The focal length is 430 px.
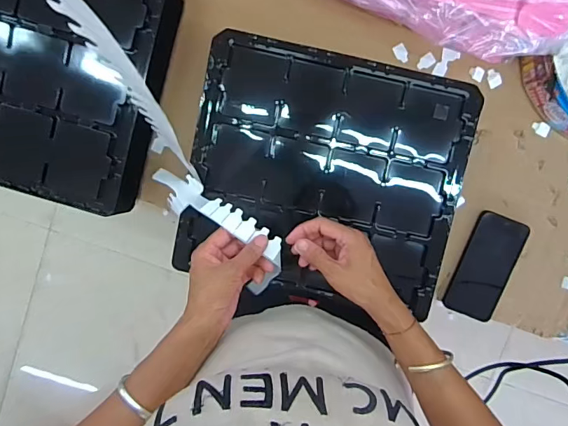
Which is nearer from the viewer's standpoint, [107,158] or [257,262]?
[257,262]

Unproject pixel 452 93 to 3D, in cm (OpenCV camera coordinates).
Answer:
(22.6, -16.1, 56.7)

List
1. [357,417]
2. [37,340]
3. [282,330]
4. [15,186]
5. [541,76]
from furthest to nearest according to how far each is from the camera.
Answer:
[37,340], [15,186], [541,76], [282,330], [357,417]

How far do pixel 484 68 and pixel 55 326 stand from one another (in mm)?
1519

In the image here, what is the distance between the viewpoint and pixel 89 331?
152.5 centimetres

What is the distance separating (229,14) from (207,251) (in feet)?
1.20

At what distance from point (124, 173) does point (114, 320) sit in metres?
1.06

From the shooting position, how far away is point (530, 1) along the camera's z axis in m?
0.47

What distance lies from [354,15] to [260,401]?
564 millimetres

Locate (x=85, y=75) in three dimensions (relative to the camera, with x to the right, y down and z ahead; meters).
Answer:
(-0.268, -0.186, 0.602)

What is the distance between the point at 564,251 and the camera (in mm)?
649

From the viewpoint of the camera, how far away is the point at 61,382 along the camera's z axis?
1.51m

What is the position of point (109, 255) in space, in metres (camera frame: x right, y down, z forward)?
(-0.589, 0.144, 1.502)

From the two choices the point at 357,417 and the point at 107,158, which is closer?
the point at 357,417

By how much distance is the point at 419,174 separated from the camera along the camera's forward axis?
59.5 cm

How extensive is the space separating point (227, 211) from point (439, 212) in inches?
11.48

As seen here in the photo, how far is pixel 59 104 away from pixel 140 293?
1.03 meters

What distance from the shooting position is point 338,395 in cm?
32.5

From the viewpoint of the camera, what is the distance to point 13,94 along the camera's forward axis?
62.2 cm

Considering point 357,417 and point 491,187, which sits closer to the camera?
point 357,417

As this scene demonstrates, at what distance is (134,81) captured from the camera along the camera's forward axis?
0.61m

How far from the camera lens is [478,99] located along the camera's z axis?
0.56 metres

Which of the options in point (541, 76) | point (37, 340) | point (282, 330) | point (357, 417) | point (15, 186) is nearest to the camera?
point (357, 417)
